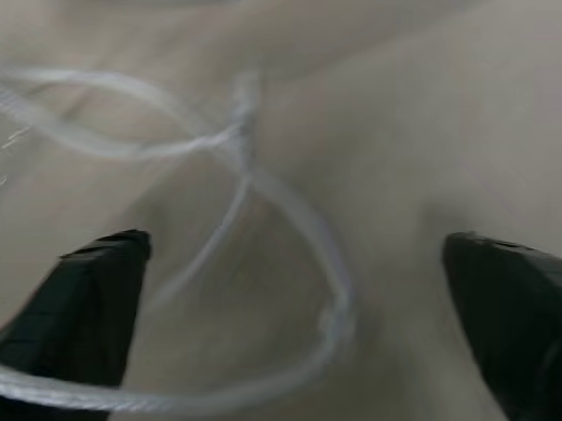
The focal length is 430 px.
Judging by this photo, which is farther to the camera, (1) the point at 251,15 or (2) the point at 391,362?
(1) the point at 251,15

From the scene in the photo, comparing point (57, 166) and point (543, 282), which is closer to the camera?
point (543, 282)

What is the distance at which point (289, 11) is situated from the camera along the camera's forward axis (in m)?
0.15

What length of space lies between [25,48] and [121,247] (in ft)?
0.42

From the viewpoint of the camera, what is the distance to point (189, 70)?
14.5 centimetres

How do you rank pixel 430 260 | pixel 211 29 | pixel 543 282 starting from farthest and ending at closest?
1. pixel 211 29
2. pixel 430 260
3. pixel 543 282

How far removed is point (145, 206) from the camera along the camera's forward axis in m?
0.12

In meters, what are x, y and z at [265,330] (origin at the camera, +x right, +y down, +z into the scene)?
(-0.004, 0.028, 0.098)

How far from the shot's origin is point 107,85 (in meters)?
0.15

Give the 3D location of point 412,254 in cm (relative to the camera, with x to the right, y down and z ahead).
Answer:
(3.1, 1.1, 10.5)

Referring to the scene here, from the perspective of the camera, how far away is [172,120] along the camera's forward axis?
0.447 ft

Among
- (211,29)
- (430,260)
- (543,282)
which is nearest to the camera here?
(543,282)

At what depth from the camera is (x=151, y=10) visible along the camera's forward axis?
6.33 inches

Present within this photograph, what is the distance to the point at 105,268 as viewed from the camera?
73mm

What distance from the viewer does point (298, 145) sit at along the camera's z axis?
0.409ft

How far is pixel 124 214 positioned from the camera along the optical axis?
0.406ft

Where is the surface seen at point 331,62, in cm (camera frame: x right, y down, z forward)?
(1.6, -4.8, 13.8)

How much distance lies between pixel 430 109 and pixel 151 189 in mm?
85

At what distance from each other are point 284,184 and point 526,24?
91 mm

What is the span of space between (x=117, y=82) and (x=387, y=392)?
12.9cm

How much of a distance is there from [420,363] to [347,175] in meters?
0.05

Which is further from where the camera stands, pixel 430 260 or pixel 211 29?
pixel 211 29

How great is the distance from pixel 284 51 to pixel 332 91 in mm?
25
